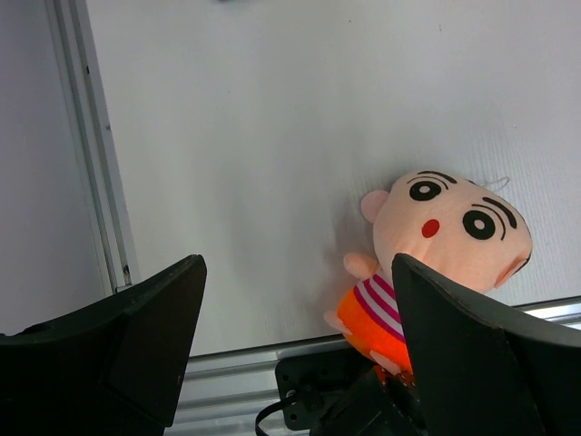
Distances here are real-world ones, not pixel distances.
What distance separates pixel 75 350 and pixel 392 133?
12.85 inches

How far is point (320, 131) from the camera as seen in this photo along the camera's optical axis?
1.151ft

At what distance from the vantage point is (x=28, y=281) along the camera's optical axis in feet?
1.091

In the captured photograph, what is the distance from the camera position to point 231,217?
366 millimetres

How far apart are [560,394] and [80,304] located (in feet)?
1.429

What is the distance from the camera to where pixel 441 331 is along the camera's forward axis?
9.8 cm

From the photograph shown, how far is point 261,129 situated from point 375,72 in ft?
0.407

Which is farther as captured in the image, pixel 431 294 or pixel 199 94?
pixel 199 94

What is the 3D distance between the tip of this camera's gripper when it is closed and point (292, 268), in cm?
21.3

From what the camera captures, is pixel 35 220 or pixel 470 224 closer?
pixel 470 224

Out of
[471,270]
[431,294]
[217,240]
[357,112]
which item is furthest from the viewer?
[217,240]

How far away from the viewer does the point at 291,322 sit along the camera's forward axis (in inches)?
14.26

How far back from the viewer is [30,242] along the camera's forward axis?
0.342m

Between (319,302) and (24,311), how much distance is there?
0.907 feet

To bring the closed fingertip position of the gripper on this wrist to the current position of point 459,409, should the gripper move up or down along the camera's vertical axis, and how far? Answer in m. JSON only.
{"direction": "down", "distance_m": 0.028}

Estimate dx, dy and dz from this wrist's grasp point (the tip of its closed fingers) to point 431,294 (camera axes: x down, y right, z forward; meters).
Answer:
(0.004, 0.040, -0.043)

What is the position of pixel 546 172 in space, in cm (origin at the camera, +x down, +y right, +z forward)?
(-4.3, 23.4, 32.7)

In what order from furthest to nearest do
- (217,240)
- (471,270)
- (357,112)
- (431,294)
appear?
(217,240) → (357,112) → (471,270) → (431,294)

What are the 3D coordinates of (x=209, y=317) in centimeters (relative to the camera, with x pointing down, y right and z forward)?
(10.4, -9.0, 37.2)

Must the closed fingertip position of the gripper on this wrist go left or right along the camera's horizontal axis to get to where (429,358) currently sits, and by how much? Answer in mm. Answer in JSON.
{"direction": "right", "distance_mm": 40}

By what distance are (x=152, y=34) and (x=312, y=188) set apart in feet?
0.769

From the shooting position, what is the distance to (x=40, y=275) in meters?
0.346

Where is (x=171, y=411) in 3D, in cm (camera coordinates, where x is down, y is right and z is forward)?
(6.2, -4.0, 11.3)

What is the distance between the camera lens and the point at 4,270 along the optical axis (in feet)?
1.025

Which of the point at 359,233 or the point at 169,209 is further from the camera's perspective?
the point at 169,209

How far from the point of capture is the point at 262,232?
362 mm

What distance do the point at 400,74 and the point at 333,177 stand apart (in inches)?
4.65
